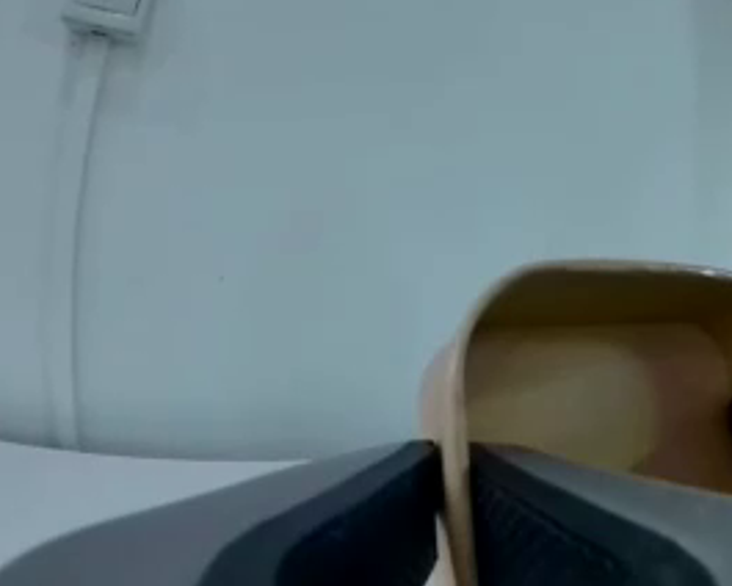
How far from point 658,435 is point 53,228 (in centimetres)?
53.2

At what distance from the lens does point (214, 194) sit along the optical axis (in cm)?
45.3

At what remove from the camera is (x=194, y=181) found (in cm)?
44.1

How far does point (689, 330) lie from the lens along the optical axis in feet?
0.468

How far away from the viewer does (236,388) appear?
0.528 metres

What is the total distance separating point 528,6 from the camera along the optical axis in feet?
1.703

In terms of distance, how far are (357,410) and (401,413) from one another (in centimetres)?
7.7

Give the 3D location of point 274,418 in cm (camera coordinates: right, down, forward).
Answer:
(-12.3, 16.8, 55.8)

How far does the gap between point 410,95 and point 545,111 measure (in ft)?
0.835

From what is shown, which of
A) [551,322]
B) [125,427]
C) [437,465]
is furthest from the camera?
[125,427]

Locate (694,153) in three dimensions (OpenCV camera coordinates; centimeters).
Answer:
(83.6, -34.4, 82.0)

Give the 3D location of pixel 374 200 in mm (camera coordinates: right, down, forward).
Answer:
(9, -118, 526)

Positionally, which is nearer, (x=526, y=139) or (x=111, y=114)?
(x=111, y=114)

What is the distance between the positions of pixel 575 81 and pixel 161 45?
630 mm

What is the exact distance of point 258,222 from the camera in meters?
0.481

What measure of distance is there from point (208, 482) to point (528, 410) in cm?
43.2

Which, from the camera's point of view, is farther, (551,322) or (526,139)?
(526,139)

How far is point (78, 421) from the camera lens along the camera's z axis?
0.463 meters

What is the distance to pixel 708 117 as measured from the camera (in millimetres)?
811

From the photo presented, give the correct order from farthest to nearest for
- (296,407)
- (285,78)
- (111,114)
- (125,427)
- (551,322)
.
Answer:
(296,407), (125,427), (285,78), (111,114), (551,322)

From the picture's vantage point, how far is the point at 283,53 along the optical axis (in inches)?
16.88

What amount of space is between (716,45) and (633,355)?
1.250m
